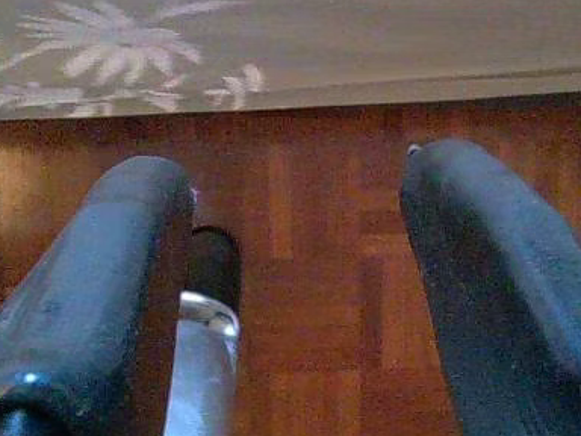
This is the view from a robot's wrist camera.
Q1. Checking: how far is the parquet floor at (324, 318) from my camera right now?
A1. The parquet floor at (324, 318) sits about 69.3 cm away.

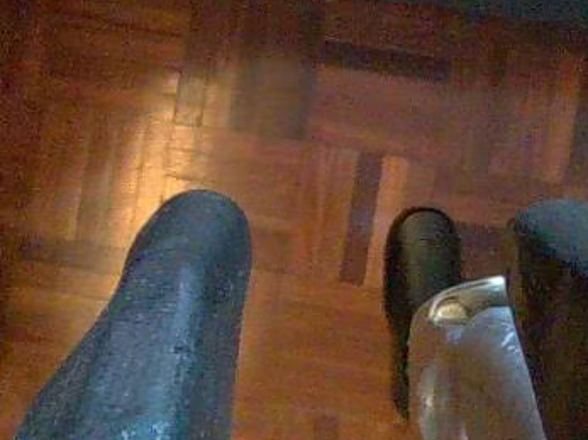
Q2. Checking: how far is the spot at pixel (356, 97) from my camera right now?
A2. The spot at pixel (356, 97) sits about 65.3 cm away.

